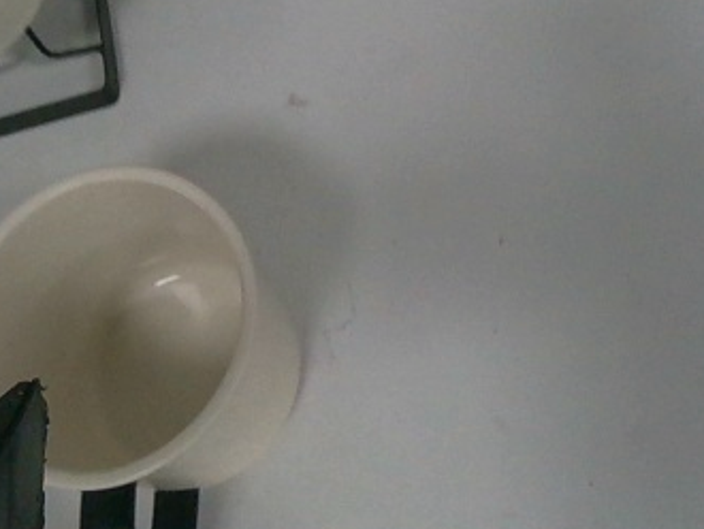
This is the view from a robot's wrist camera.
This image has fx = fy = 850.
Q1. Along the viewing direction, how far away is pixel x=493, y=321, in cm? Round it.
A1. 32

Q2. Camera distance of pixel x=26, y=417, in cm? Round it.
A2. 9

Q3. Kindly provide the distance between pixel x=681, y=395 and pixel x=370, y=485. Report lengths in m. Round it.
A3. 0.11

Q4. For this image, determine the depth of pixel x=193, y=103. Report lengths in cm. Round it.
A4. 36

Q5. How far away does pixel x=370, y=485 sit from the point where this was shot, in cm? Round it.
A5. 30

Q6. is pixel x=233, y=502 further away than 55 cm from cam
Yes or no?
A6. no

